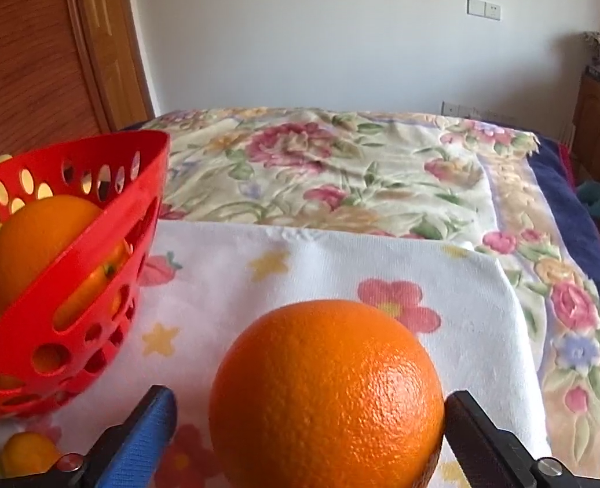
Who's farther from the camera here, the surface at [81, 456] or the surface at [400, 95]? the surface at [400, 95]
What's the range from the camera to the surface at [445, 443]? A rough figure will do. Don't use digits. thirteen centimetres
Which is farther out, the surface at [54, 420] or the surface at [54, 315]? the surface at [54, 420]
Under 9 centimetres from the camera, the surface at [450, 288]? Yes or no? no
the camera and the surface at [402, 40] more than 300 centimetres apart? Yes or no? no
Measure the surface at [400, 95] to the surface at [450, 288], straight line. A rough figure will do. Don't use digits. one hundred eighty-one centimetres
